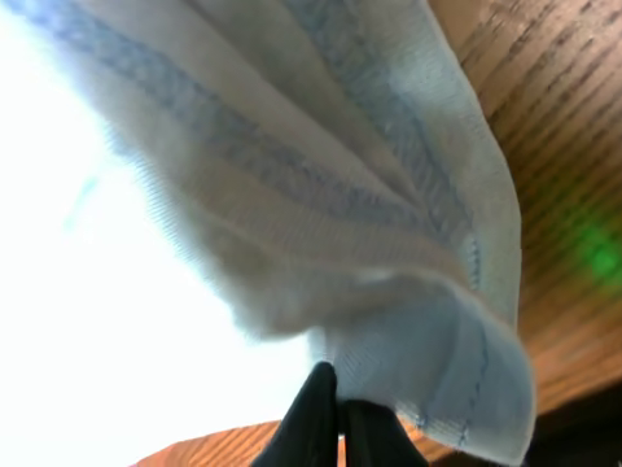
The camera depth at the spot at pixel (x=355, y=247) is 8.1 centimetres.
The camera depth at the spot at pixel (x=555, y=129) is 6.5 centimetres.
The camera depth at the spot at pixel (x=262, y=270) is 8.6 centimetres.
The camera depth at the spot at pixel (x=249, y=151) is 7.1 centimetres.
The camera depth at the spot at pixel (x=342, y=270) is 8.3 centimetres.
The camera depth at the spot at pixel (x=272, y=127) is 6.9 centimetres.
A straight line from the spot at pixel (x=355, y=247) to the spot at pixel (x=555, y=129) would be 4.0 centimetres long.
